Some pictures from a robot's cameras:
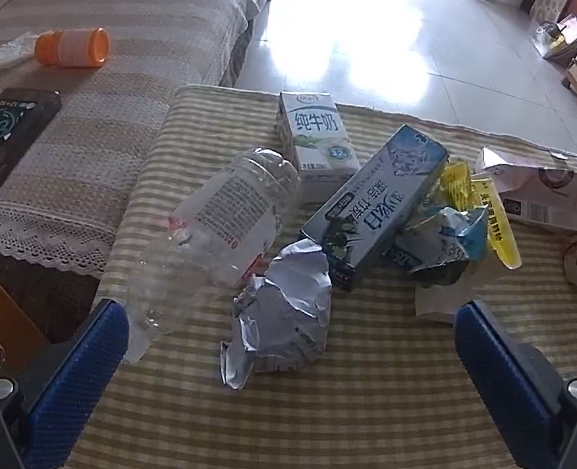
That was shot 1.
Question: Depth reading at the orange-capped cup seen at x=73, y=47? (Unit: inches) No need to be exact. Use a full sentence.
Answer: From the lens, the orange-capped cup seen at x=73, y=47 is about 19 in away.

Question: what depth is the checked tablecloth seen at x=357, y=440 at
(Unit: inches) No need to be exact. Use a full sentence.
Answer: Looking through the camera, the checked tablecloth seen at x=357, y=440 is about 9 in away.

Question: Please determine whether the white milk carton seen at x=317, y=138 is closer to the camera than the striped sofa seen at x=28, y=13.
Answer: Yes.

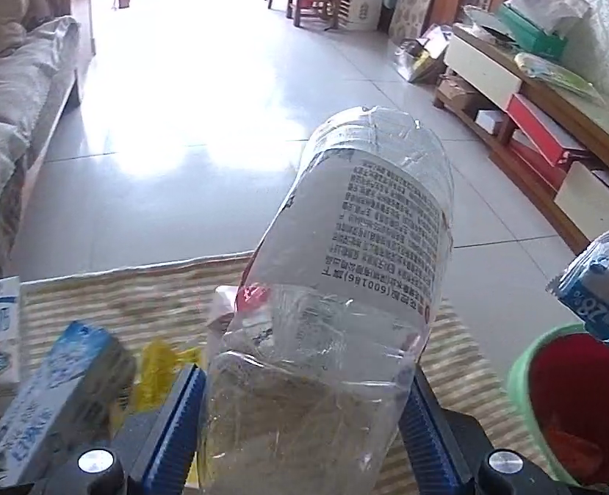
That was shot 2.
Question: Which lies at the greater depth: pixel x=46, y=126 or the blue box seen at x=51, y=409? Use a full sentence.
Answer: Ranking pixel x=46, y=126 and the blue box seen at x=51, y=409 by depth, the farther comes out as pixel x=46, y=126.

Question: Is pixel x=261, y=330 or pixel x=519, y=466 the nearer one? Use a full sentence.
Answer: Between pixel x=261, y=330 and pixel x=519, y=466, the one more in the foreground is pixel x=519, y=466.

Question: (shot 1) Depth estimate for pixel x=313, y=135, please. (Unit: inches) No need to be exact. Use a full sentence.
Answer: Along the camera's viewing axis, pixel x=313, y=135 is 13 in out.

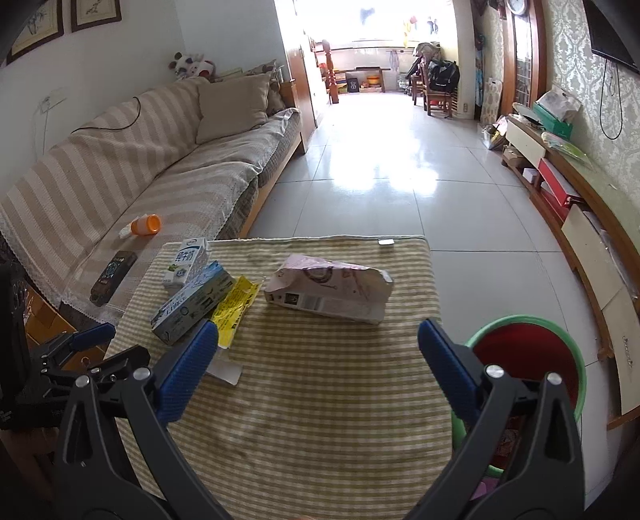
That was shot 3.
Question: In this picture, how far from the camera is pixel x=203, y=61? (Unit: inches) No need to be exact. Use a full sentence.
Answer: The distance from the camera to pixel x=203, y=61 is 53 in.

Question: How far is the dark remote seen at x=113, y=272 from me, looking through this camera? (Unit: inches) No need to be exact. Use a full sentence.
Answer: Looking through the camera, the dark remote seen at x=113, y=272 is about 20 in away.

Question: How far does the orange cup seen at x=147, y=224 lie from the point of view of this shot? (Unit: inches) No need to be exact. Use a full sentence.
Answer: Judging by eye, the orange cup seen at x=147, y=224 is 24 in from the camera.

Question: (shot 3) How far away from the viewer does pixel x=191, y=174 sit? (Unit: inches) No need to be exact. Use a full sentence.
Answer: From the lens, pixel x=191, y=174 is about 37 in away.

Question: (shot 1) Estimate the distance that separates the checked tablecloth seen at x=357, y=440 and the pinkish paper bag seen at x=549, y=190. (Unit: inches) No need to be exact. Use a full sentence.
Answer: The estimated distance from the pinkish paper bag seen at x=549, y=190 to the checked tablecloth seen at x=357, y=440 is 12 in.

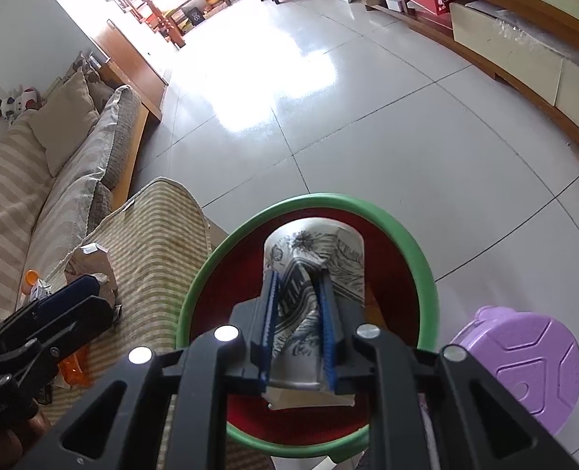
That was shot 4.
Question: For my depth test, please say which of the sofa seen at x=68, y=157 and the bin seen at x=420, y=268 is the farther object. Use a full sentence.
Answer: Depth comparison of the sofa seen at x=68, y=157 and the bin seen at x=420, y=268: the farther is the sofa.

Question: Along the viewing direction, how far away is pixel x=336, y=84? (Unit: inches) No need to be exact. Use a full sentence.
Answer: The camera sees pixel x=336, y=84 at a depth of 41 in.

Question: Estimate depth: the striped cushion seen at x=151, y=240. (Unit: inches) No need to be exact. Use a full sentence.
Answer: The z-distance from the camera to the striped cushion seen at x=151, y=240 is 13 in.

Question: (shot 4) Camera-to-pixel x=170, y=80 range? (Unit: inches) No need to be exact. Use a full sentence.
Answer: The z-distance from the camera to pixel x=170, y=80 is 86 in.

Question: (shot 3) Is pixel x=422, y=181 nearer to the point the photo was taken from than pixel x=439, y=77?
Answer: Yes.

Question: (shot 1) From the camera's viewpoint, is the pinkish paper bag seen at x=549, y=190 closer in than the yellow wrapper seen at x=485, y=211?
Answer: No.

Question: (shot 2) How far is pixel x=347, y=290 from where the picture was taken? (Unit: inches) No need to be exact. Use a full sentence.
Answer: The depth of pixel x=347, y=290 is 4 in.

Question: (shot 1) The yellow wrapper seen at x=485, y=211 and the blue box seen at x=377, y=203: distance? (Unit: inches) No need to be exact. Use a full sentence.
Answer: The vector from the yellow wrapper seen at x=485, y=211 to the blue box seen at x=377, y=203 has a length of 3 in.

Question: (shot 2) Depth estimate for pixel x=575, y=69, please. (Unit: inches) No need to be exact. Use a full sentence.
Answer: The depth at pixel x=575, y=69 is 61 in.

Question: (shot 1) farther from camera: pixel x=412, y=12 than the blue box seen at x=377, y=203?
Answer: Yes.

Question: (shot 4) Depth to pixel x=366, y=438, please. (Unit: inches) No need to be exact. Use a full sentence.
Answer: In camera coordinates, pixel x=366, y=438 has a depth of 6 in.

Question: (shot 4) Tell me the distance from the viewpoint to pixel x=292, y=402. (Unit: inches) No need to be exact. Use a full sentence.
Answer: Measured from the camera, pixel x=292, y=402 is 4 in away.

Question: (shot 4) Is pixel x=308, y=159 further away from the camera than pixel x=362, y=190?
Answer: Yes.

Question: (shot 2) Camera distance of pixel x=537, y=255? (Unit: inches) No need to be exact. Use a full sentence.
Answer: From the lens, pixel x=537, y=255 is about 49 in away.

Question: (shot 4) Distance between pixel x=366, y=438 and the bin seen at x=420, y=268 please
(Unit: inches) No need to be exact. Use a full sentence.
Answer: The distance separating pixel x=366, y=438 and the bin seen at x=420, y=268 is roughly 5 in.

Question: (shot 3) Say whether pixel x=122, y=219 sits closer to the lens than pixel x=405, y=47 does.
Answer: Yes.

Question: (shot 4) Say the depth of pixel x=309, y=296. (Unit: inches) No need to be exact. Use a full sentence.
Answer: The camera sees pixel x=309, y=296 at a depth of 4 in.

